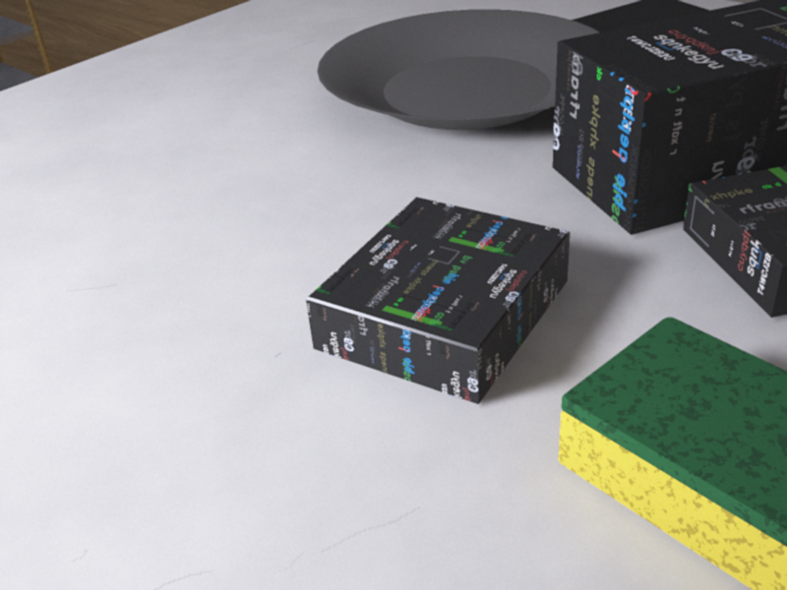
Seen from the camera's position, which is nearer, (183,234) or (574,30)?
(183,234)

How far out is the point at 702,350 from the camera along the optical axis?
300 millimetres

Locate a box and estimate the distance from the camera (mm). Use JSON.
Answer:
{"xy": [441, 296], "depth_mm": 343}

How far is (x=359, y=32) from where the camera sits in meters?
0.612

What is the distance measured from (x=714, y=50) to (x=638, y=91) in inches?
2.38

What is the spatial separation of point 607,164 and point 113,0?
3023 millimetres

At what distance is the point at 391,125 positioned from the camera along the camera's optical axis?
1.779ft

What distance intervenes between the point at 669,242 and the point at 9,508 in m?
0.303

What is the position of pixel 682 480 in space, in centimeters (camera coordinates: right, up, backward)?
(8.6, -5.5, -25.9)

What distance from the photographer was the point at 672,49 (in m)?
0.417

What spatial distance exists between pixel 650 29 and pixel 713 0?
0.298 m

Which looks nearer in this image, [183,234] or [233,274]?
[233,274]

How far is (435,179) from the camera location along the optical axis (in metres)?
0.481

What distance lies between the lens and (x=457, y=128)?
52.3 cm

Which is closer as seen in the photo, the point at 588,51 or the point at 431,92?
the point at 588,51

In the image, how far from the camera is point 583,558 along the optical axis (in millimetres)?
272

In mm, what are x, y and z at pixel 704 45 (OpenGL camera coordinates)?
(149, 119, -418)

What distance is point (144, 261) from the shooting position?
432 mm
